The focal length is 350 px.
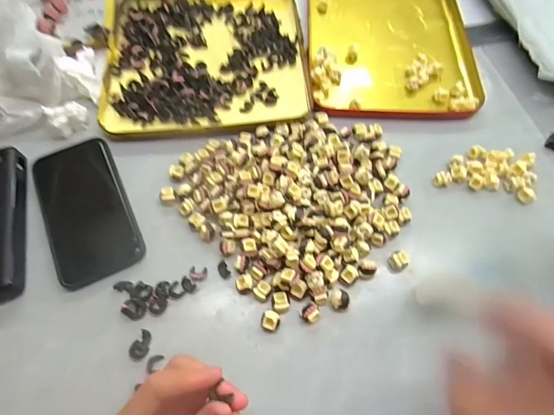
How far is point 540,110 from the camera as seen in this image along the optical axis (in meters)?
0.424

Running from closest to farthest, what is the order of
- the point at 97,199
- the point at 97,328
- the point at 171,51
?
1. the point at 97,328
2. the point at 97,199
3. the point at 171,51

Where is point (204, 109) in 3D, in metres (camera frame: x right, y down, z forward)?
(-0.084, -0.112, 0.397)

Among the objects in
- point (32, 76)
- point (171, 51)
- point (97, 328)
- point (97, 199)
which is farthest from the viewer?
point (171, 51)

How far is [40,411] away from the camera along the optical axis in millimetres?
272

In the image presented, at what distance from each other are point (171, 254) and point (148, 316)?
0.196 ft

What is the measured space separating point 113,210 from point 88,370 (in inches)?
5.59

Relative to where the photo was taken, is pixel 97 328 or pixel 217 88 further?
pixel 217 88

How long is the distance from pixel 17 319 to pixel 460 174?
0.444 m

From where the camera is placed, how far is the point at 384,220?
33.4cm

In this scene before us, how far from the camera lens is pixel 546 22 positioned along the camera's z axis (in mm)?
487

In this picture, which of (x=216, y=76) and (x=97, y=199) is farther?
(x=216, y=76)

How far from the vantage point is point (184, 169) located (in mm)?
363

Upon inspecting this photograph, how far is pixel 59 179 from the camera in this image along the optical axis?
1.136 feet

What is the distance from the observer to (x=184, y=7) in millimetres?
470

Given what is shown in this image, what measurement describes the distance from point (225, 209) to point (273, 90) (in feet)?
0.549

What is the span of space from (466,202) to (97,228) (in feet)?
1.228

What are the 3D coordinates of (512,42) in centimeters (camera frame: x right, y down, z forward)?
(30.5, -21.4, 45.8)

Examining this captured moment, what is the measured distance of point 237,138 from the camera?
0.378 meters

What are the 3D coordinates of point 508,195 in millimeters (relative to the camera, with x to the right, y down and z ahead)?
(238, -12, 363)

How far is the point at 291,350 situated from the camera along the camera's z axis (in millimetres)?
299

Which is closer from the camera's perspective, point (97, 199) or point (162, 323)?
point (162, 323)

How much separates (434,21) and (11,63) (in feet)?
1.718
